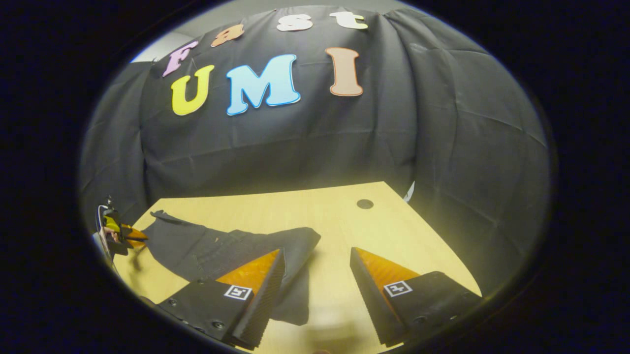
Query: what is distance of point [367, 102] to the camera
Result: about 65.6 cm
Query: How much farther than point [197, 211] is point [333, 141] from the camera?
Result: about 20.0 cm
Query: Camera-to-point [243, 140] range?
Result: about 69.8 cm
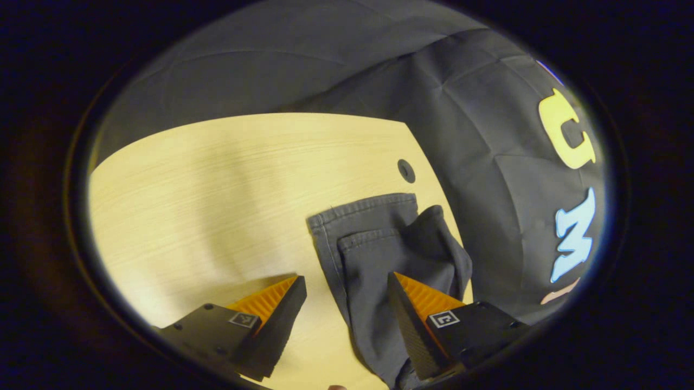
Query: what is distance of point [406, 168] to the camera
Result: about 39.0 cm
Query: How much farther than point [348, 309] is point [362, 162] from the camera?
Result: about 12.2 cm
Query: Camera-to-point [236, 169] range?
Result: about 18.2 cm
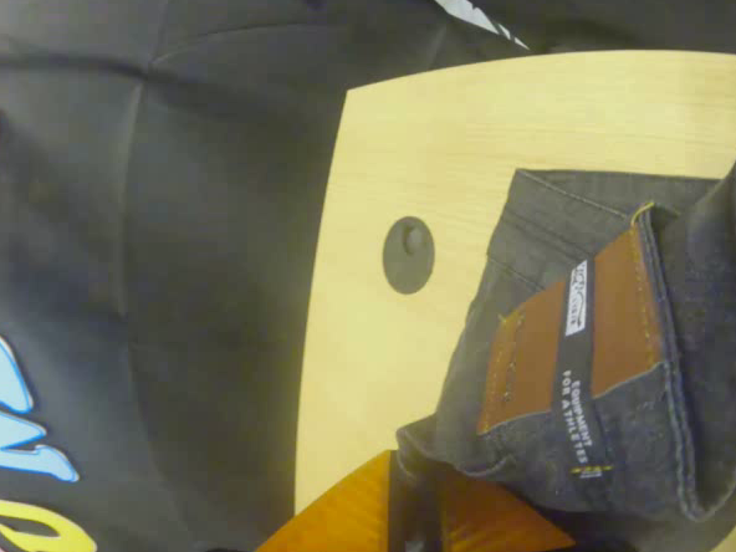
Query: what is distance of point [371, 197] to the camera
Result: about 31.2 cm
Query: How much farther than point [485, 509] is point [455, 119] from the camera?
Result: about 14.2 cm
Query: Camera-to-point [272, 174] range?
Result: about 44.7 cm
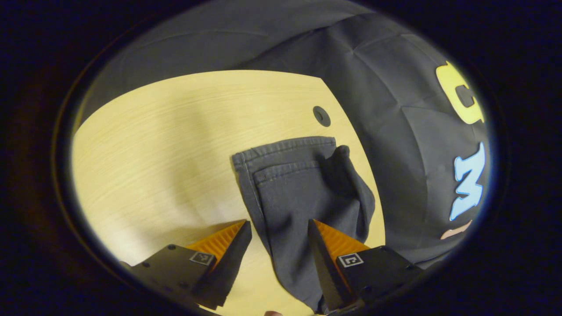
Query: what is distance of point [220, 160] to the camera
Result: about 17.1 cm
Query: How much farther than point [235, 122] is point [377, 180] from the camera?
Result: about 35.3 cm
Query: Camera-to-point [177, 183] range?
Result: about 13.0 cm
